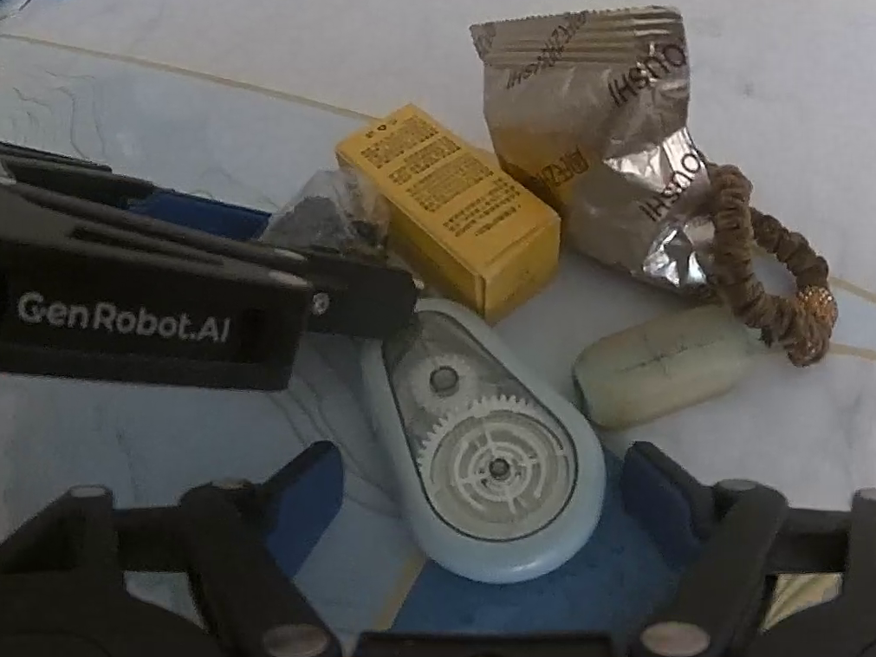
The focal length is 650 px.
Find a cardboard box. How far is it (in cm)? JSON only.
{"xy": [464, 224], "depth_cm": 17.6}
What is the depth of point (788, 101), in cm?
25.2
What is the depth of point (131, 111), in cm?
27.2
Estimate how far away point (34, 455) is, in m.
0.172
